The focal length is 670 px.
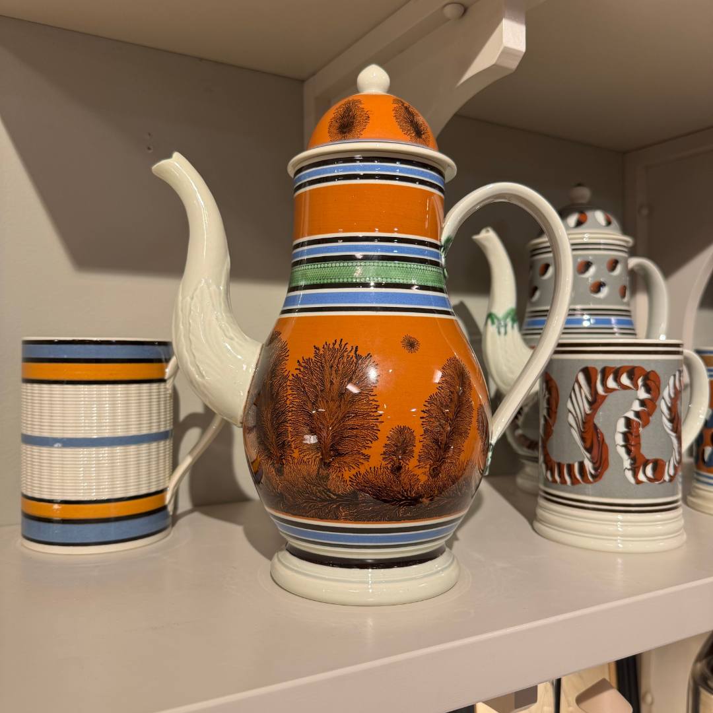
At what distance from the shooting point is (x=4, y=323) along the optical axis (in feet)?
1.81

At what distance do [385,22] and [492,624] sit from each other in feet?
1.49

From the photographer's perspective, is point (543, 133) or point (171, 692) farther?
point (543, 133)

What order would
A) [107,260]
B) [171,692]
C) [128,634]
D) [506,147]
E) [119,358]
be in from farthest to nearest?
[506,147]
[107,260]
[119,358]
[128,634]
[171,692]

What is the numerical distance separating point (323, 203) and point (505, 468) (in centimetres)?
48

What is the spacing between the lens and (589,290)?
64 cm

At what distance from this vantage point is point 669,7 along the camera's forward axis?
53 centimetres

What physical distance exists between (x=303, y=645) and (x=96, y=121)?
47 centimetres

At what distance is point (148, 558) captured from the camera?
464 mm

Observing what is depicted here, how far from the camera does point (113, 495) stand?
0.47 meters

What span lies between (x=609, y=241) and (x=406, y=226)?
34 cm

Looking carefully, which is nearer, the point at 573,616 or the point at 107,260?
the point at 573,616

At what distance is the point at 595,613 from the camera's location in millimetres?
369

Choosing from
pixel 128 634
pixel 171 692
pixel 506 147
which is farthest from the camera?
pixel 506 147

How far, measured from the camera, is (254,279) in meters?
0.65

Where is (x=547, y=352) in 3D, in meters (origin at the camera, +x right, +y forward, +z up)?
(0.13, 0.44, 0.00)

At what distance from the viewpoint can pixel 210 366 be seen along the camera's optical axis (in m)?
0.41

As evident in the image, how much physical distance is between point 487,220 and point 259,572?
1.63ft

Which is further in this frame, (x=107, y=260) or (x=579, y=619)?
(x=107, y=260)

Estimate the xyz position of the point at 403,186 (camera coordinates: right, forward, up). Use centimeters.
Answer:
(3, 40, 10)

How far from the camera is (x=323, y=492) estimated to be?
1.19ft

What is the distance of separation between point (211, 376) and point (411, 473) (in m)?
0.14

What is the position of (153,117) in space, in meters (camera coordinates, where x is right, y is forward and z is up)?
(-0.18, 0.60, 0.21)
